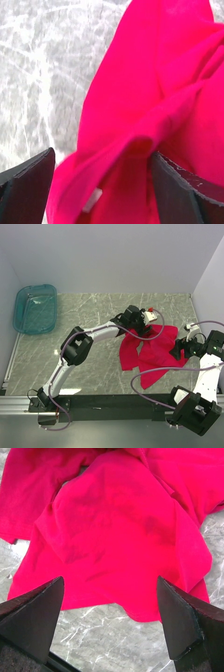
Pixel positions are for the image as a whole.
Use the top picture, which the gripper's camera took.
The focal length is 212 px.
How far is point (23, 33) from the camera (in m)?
0.29
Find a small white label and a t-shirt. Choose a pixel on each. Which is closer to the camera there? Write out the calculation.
Small white label: at (92, 200), depth ≈ 17.7 cm
T-shirt: at (197, 97), depth ≈ 15.0 cm
Depths: 15.0 < 17.7
Answer: t-shirt
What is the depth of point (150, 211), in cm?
18.3
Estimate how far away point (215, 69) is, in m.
0.17
